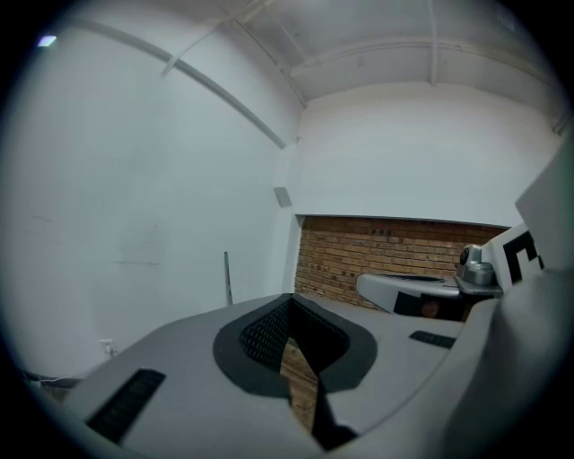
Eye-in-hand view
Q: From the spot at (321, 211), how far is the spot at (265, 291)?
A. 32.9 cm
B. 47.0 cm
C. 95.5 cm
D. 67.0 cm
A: C. 95.5 cm
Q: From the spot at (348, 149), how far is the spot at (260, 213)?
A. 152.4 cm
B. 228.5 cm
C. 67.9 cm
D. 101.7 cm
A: D. 101.7 cm
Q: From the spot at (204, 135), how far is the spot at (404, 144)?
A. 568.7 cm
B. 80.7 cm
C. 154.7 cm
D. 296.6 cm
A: C. 154.7 cm
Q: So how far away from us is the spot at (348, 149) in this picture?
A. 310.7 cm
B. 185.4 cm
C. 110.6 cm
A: C. 110.6 cm
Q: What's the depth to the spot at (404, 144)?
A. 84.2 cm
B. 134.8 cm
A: A. 84.2 cm
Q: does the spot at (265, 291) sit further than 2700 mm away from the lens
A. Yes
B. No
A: B. No
